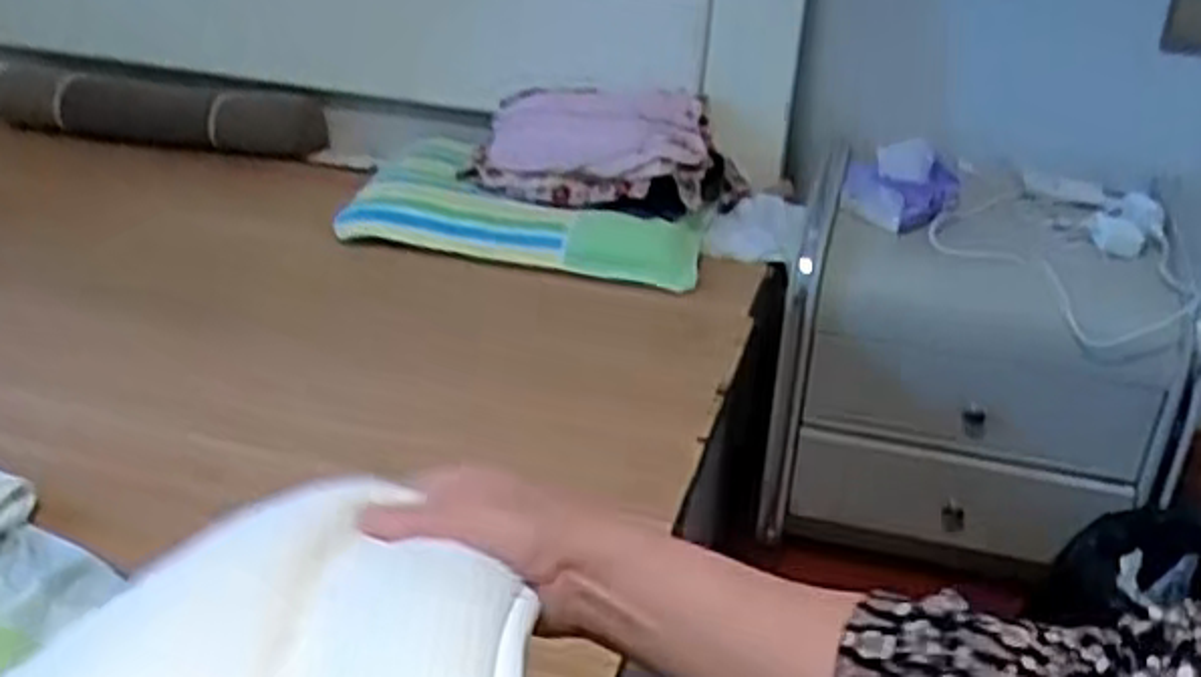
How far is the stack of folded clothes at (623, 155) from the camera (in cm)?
161.6
